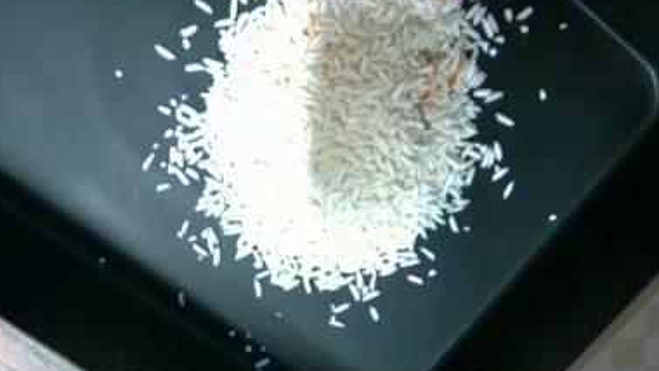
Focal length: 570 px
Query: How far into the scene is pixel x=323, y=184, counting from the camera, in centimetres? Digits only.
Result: 18.7
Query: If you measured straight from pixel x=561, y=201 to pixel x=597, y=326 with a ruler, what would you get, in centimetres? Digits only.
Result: 4.7
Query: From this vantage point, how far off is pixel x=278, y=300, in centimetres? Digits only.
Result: 19.9
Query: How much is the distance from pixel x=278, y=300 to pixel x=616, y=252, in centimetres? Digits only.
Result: 11.2
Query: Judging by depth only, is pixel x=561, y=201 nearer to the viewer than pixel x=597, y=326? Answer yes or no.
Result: No
